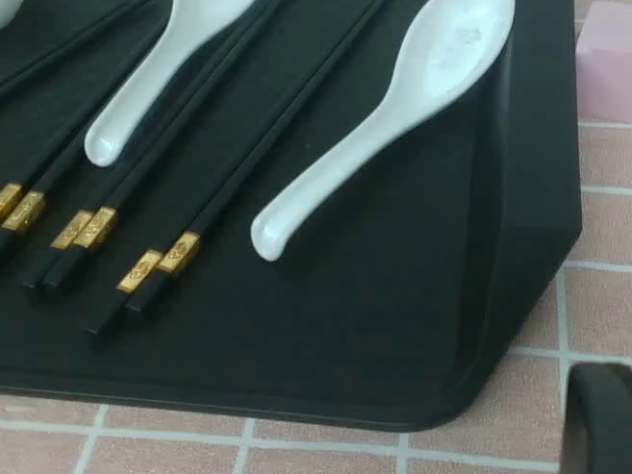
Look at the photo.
Query: Which of the surface at column 408, row 112 or the surface at column 346, row 333 is the shorter distance from the camera? Answer in JSON.
Result: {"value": "surface at column 346, row 333"}
Query: Okay, the surface at column 310, row 336 versus the surface at column 128, row 212: which one's closer to the camera? Answer in JSON.
Result: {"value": "surface at column 310, row 336"}
Query: Determine the distance from the surface at column 346, row 333 to the surface at column 310, row 336. (in inches) Answer in JSON.
Result: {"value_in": 0.5}
Query: Next: the surface at column 303, row 212 or the surface at column 235, row 99, which is closer to the camera? Answer in JSON.
Result: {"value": "surface at column 303, row 212"}
Query: Please report the distance between the lens and the surface at column 259, row 270. (in inches) Answer in JSON.
Result: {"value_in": 12.7}
Query: Checking: how far is the surface at column 259, row 270 from the surface at column 408, row 112 in inches? Answer in JSON.
Result: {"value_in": 3.6}
Query: How far would I have to move to get from the surface at column 303, row 212 to the surface at column 235, row 99 in a straight line in inches? Answer in JSON.
Result: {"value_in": 4.0}
